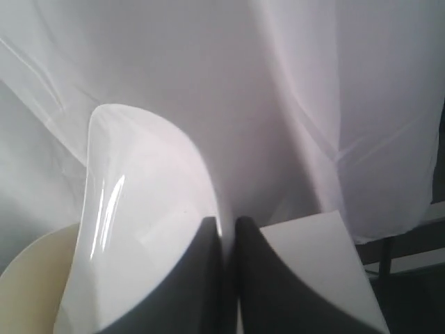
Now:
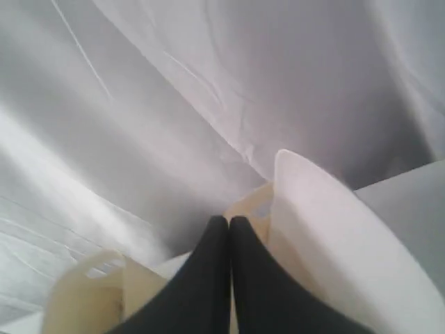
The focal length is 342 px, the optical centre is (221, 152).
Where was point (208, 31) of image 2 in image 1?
out of view
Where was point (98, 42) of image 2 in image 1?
out of view
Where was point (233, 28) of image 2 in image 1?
out of view
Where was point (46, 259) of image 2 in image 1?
out of view
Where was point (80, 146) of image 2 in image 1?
out of view
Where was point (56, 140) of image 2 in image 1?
out of view
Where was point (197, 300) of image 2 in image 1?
on the gripper
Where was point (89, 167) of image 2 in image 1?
out of view
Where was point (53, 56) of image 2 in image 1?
out of view
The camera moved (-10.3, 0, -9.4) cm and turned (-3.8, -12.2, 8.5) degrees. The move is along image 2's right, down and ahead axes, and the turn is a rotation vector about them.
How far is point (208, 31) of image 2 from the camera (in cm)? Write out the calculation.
Match in image 1: out of view, so can't triangulate
Depth ≈ 42.3 cm
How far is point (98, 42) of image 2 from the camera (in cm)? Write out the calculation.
Match in image 1: out of view, so can't triangulate
Depth ≈ 42.4 cm
